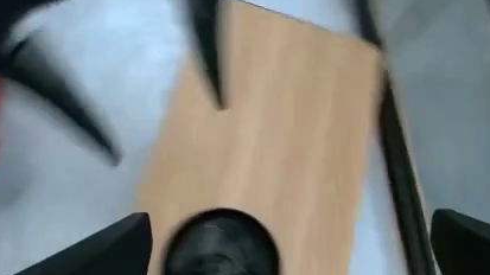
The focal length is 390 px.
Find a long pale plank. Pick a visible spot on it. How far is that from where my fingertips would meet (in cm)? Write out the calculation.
Where the fingertips would meet: at (290, 236), depth: about 10.9 cm
Long pale plank: at (263, 158), depth: about 35.7 cm
Ahead = object depth - fingertip depth = 35.7 - 10.9 = 24.8 cm
Right of the fingertips: about 0.0 cm
Down from the fingertips: about -3.0 cm
Distance = sqrt(ahead^2 + right^2 + down^2) = sqrt(24.8^2 + 0.0^2 + (-3.0)^2) = 25.0 cm
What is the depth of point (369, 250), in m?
0.40
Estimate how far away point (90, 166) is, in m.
0.37
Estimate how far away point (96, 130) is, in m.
0.19
